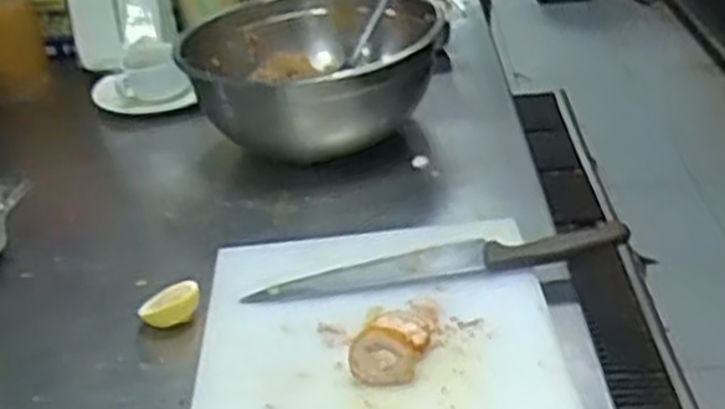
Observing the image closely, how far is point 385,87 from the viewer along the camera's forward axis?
1083mm

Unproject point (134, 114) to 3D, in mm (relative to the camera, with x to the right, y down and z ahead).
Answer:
(-343, -135, 1401)

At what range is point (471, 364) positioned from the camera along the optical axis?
780 mm

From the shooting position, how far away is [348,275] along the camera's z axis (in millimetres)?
915

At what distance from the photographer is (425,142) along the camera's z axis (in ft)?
3.901

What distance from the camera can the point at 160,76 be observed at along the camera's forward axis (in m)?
1.390

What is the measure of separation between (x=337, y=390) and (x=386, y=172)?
428mm

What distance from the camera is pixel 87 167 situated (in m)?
1.267

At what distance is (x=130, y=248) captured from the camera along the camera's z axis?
1076mm

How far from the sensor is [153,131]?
54.37 inches

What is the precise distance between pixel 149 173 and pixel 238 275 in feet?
1.257

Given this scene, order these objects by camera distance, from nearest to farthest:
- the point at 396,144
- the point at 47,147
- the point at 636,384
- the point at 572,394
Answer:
the point at 572,394
the point at 396,144
the point at 47,147
the point at 636,384

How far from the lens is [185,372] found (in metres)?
0.830

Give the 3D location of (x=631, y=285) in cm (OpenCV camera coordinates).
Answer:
(71.3, 21.4, 248.2)

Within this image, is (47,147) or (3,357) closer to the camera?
(3,357)

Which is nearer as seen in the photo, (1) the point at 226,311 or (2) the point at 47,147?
(1) the point at 226,311

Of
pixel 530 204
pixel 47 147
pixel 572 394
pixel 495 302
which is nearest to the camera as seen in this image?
pixel 572 394

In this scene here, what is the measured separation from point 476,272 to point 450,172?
0.885 feet

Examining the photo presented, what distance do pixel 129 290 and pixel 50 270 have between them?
0.122 metres

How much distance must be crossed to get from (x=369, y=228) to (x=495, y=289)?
0.611 feet

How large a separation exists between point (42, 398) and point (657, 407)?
1636 mm

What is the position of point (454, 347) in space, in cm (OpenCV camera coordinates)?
(7.9, 12.2, 80.1)

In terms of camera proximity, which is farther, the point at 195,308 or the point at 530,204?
the point at 530,204
